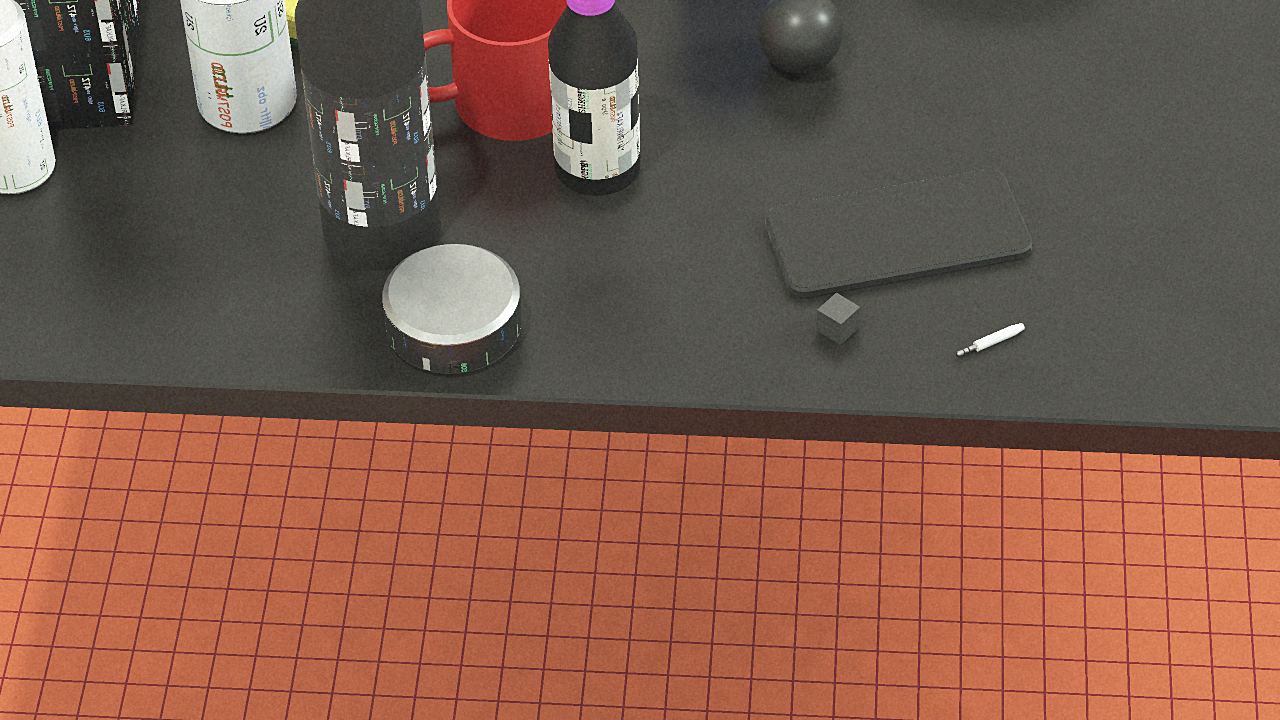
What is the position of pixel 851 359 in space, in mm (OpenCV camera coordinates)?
(131, 0, 2030)

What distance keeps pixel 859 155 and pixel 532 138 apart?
215mm

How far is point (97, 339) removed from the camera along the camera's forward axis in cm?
205.3

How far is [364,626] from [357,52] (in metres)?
0.879

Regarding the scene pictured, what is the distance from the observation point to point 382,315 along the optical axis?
206.2cm

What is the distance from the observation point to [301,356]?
2.040 meters

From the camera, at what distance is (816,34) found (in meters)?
2.162

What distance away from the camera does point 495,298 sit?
2022 mm

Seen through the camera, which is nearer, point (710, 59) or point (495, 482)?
point (710, 59)

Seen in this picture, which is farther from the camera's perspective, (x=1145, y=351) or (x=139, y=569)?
(x=139, y=569)

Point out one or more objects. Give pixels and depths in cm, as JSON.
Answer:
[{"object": "can", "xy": [452, 308], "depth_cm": 201.7}, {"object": "ball", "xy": [800, 34], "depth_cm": 216.0}]

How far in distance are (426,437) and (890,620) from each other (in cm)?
44.4

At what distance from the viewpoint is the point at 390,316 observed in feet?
6.620

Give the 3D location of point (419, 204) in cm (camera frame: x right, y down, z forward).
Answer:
(-13.8, -9.7, 206.2)

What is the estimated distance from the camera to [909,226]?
6.868ft

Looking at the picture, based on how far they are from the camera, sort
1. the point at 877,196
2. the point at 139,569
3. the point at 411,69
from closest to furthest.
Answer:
the point at 411,69 → the point at 877,196 → the point at 139,569

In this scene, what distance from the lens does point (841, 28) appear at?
2.179 metres

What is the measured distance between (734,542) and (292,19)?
29.68 inches
